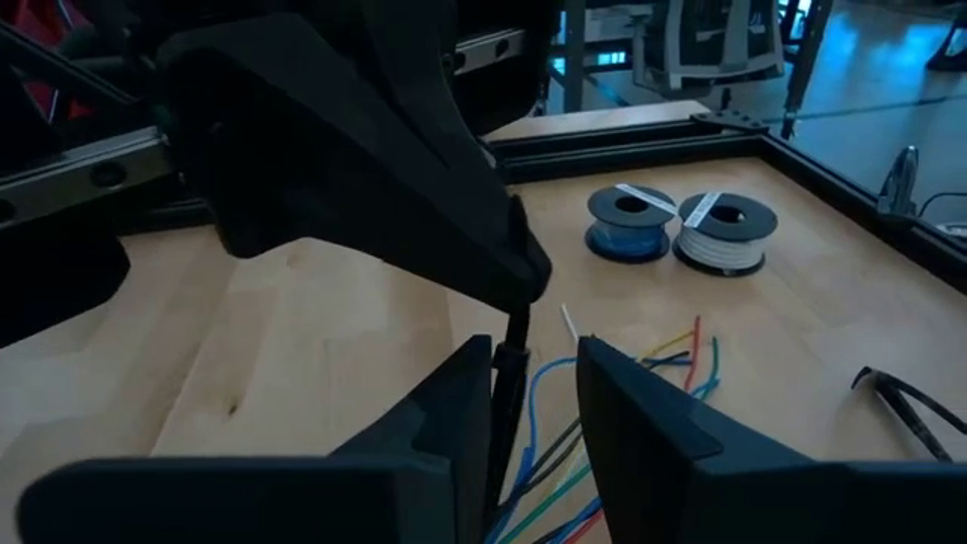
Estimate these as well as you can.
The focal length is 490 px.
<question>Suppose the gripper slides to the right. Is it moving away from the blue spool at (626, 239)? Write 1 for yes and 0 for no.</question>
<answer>0</answer>
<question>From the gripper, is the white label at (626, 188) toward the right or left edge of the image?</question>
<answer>right</answer>
